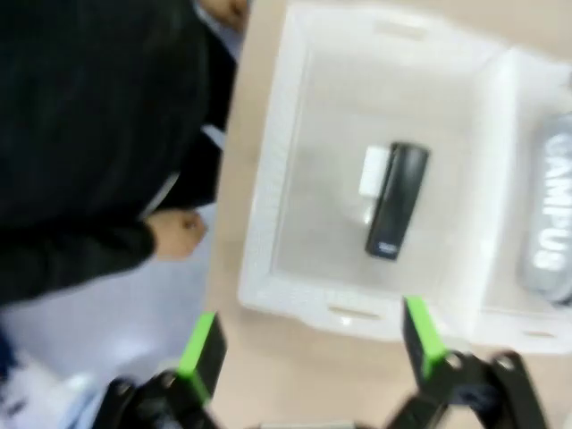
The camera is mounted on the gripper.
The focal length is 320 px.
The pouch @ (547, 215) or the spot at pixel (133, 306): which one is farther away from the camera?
I'd go with the spot at pixel (133, 306).
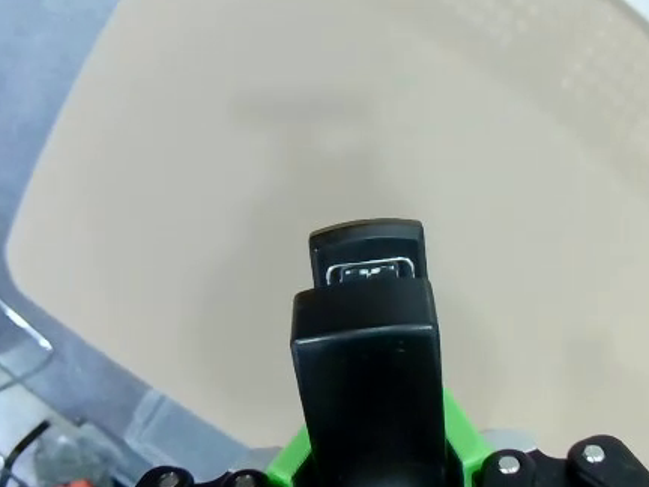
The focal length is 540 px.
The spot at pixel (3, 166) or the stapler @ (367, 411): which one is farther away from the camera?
I'd go with the spot at pixel (3, 166).
